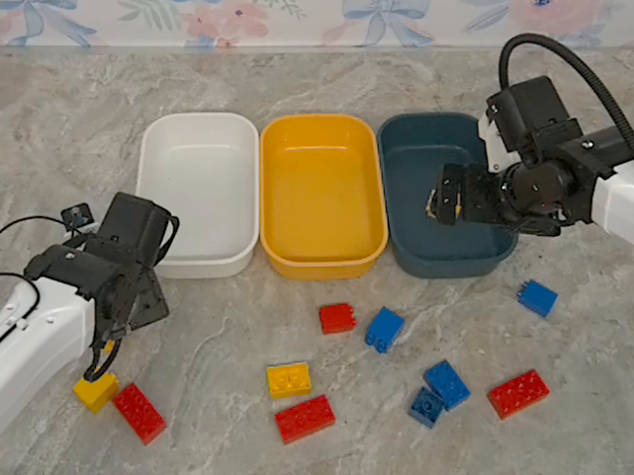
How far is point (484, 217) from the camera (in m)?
0.789
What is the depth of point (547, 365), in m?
0.901
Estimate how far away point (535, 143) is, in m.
0.688
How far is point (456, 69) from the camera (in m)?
1.216
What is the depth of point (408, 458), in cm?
83.3
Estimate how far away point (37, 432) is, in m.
0.850
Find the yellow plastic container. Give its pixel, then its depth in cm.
(323, 183), 106.4 cm
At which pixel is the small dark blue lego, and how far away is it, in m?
(427, 407), 0.848 m
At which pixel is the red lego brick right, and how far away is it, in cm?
(529, 389), 86.2 cm
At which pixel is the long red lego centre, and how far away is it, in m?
(296, 424), 0.839 m
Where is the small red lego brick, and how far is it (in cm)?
(335, 319), 93.7 cm
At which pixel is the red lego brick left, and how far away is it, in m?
(136, 409), 0.845 m
